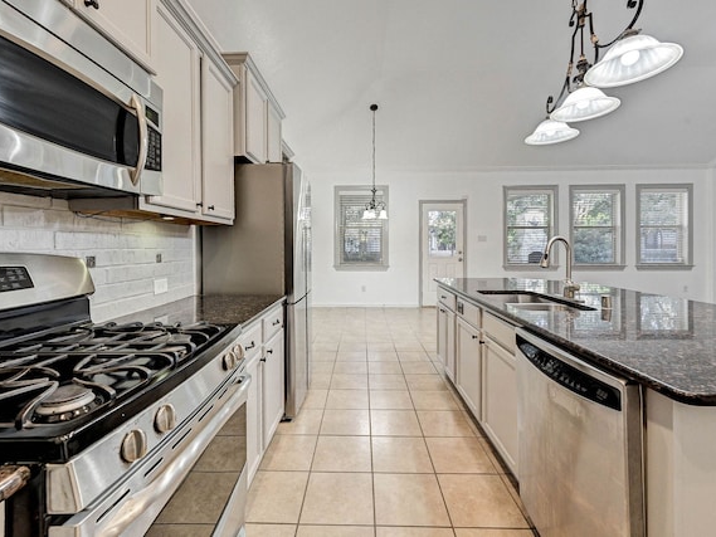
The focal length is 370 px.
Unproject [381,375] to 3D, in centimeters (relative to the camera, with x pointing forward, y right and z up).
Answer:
(352, 22, -100)

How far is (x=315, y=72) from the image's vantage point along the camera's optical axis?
4075 mm

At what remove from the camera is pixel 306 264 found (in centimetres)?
299

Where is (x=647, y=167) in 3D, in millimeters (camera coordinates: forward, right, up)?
(7201, 5535, 1928)

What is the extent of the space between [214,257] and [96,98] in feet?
4.93

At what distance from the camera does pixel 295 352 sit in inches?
101

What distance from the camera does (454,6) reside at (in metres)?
3.69

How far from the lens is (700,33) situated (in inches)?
172

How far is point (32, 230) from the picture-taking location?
4.27ft

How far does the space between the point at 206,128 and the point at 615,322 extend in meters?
2.14

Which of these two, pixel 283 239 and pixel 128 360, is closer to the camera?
pixel 128 360

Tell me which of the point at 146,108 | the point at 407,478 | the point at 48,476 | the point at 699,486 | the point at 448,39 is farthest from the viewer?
the point at 448,39

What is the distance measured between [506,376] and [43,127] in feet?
6.50

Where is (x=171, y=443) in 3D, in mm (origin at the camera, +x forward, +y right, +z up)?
(901, -449, -421)

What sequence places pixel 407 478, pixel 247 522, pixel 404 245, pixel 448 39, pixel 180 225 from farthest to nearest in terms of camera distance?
pixel 404 245 → pixel 448 39 → pixel 180 225 → pixel 407 478 → pixel 247 522

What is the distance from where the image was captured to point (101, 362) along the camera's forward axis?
0.96 m

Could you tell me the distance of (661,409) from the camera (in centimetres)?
89

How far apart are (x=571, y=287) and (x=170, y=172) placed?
232 centimetres

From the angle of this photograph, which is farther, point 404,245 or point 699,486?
point 404,245

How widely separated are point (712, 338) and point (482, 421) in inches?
48.1

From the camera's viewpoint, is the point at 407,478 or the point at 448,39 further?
the point at 448,39

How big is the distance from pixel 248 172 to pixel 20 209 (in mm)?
1407

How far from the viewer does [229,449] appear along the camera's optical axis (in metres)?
1.27
